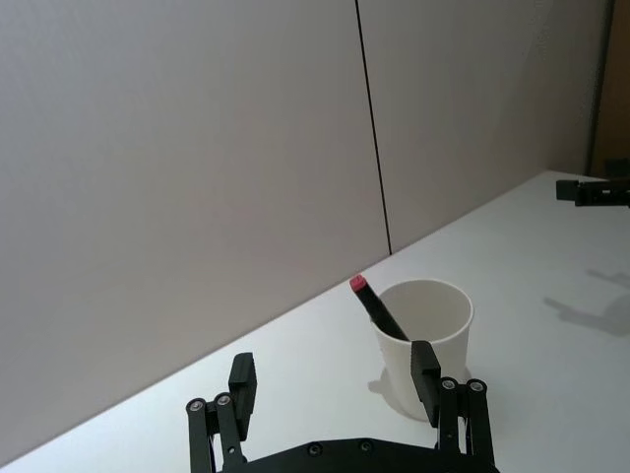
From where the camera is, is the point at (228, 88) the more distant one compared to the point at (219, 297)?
No.
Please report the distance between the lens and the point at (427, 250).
Roughly 24.4 inches.
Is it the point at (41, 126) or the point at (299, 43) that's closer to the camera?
The point at (41, 126).
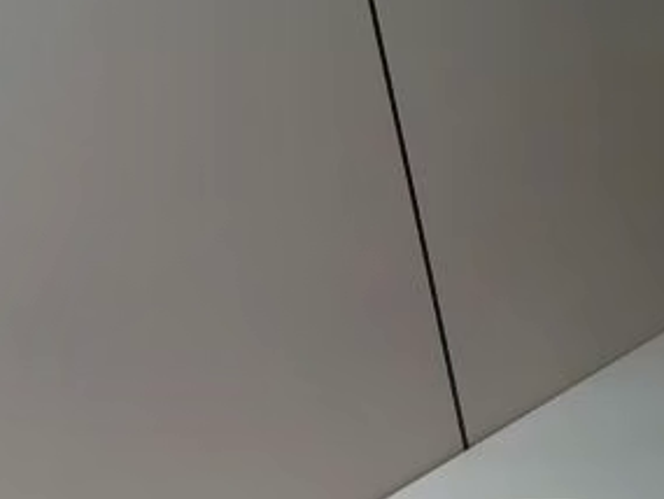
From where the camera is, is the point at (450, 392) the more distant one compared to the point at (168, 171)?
Yes.
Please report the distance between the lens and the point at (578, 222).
Roughly 26.4 inches.
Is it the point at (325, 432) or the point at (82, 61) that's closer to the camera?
The point at (82, 61).
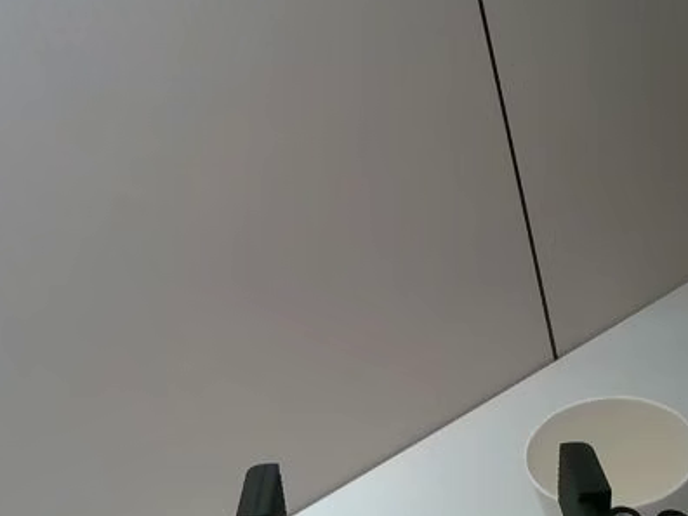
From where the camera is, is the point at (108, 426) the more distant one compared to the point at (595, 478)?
Yes.
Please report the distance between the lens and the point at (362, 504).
Roughly 20.7 inches.
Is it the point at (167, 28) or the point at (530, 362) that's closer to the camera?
The point at (167, 28).
